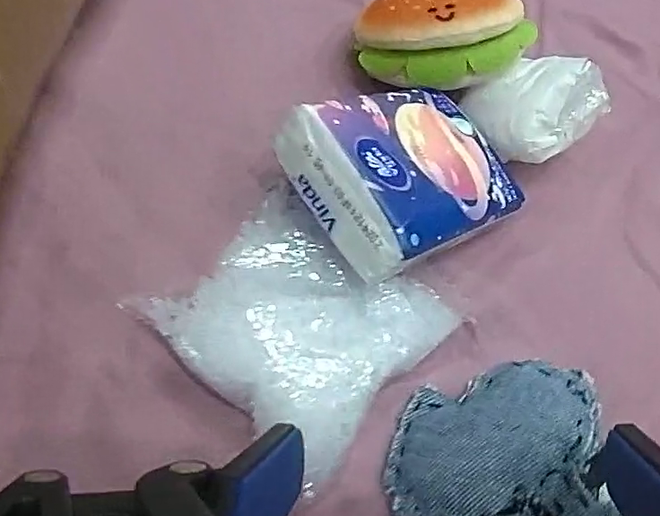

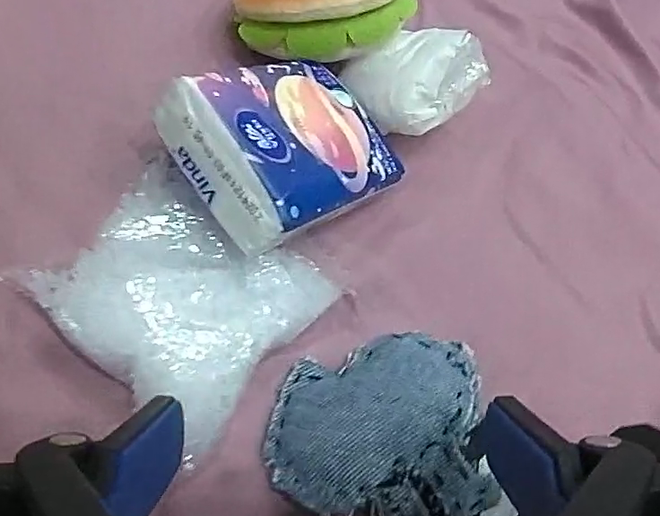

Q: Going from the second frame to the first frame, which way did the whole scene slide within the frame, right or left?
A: right
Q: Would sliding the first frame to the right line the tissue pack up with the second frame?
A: no
